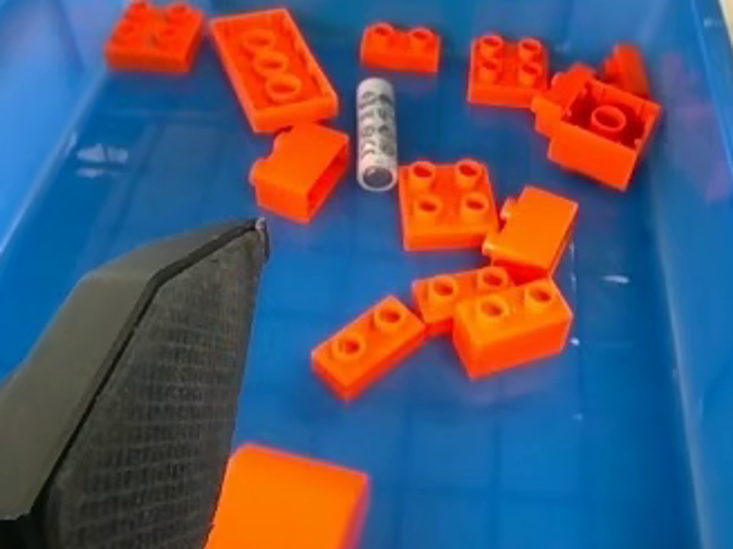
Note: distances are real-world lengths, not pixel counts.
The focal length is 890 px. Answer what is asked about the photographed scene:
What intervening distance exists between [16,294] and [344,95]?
0.131 m

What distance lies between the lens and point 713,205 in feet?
0.741

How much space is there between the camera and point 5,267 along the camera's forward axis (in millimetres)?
272

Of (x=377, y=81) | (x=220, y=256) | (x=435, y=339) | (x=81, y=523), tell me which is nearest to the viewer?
(x=81, y=523)

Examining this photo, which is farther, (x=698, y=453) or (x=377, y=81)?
(x=377, y=81)

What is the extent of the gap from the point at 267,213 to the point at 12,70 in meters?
0.088

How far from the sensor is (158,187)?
291mm

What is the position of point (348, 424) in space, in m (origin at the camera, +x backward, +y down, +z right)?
(-0.239, 0.039, -0.004)

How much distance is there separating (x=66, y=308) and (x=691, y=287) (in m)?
0.201

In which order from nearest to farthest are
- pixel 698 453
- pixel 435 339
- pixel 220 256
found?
pixel 220 256
pixel 698 453
pixel 435 339

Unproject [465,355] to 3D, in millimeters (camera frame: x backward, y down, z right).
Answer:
(-249, 22, 28)

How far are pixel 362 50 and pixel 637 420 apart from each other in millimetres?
174

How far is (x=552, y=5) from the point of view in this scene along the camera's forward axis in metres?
0.328

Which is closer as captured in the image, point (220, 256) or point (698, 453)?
point (220, 256)

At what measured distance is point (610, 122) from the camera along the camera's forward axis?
0.952 feet

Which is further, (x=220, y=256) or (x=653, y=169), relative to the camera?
(x=653, y=169)

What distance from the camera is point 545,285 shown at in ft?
0.824

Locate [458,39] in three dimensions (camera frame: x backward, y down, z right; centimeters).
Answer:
(-34.1, -9.3, 3.6)

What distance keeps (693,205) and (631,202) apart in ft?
0.149

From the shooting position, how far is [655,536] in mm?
218

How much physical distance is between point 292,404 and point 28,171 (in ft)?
0.395

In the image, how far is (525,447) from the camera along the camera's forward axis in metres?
0.235

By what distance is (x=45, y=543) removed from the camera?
0.202 feet
